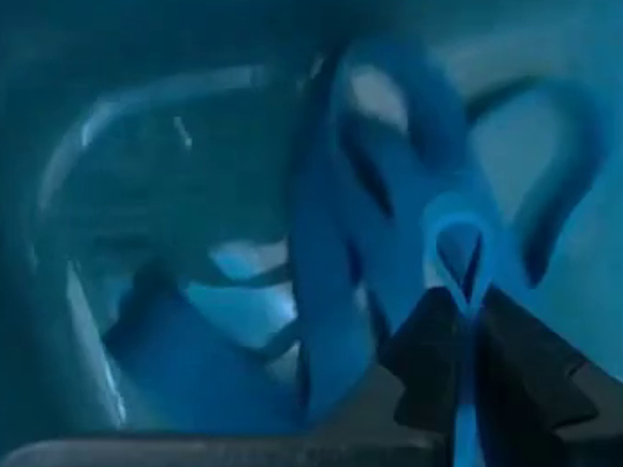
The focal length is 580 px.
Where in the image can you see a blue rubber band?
(370, 194)

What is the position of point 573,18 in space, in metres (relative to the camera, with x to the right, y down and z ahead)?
(0.086, -0.071, 0.179)

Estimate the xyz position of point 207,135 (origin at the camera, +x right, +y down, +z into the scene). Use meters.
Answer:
(-0.029, -0.029, 0.176)

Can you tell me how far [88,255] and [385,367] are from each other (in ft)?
0.426

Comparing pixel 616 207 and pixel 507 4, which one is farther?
pixel 616 207

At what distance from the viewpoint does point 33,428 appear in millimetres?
178

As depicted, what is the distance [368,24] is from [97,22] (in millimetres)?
74

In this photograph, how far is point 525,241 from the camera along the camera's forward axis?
198mm

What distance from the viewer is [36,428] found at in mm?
178

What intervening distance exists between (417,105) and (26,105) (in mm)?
108

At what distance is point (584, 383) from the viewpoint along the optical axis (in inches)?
2.53

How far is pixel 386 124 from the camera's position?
17.8 centimetres

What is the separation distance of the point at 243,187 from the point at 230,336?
4.6 centimetres

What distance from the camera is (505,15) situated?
0.176 meters

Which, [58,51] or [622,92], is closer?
[58,51]

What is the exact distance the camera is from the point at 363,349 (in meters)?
0.172

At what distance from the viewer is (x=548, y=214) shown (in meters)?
0.196

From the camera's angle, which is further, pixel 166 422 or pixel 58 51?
pixel 166 422
